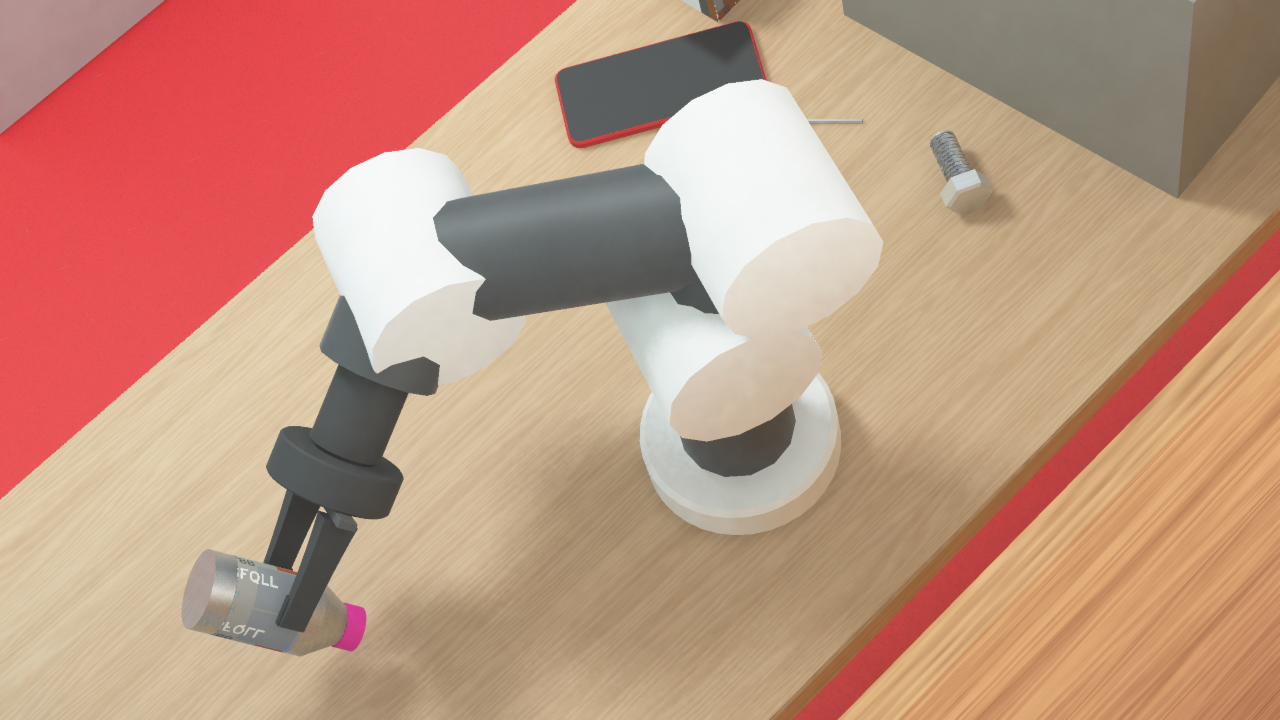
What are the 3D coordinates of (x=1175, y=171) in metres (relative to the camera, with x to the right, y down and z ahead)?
(0.373, -0.131, 1.497)

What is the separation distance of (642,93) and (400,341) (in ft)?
1.33

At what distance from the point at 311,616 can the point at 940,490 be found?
0.42 m

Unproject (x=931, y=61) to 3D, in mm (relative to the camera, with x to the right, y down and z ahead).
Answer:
(219, -224, 1615)

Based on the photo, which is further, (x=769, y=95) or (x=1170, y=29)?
(x=1170, y=29)

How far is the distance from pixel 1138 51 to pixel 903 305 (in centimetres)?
24.0

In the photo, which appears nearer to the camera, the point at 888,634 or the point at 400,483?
the point at 400,483

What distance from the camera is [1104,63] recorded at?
1.46 m

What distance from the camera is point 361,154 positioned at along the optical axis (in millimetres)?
2543

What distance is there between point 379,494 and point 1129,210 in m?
0.57

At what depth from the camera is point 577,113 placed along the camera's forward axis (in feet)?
5.38

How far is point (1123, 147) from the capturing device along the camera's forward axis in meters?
1.52

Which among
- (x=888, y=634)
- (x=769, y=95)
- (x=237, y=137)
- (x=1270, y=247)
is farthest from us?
(x=237, y=137)

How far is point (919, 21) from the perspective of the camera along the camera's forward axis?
1582 mm

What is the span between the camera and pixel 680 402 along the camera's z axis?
1.28 meters

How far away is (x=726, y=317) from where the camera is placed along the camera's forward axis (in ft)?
4.04

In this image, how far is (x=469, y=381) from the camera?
1.55m

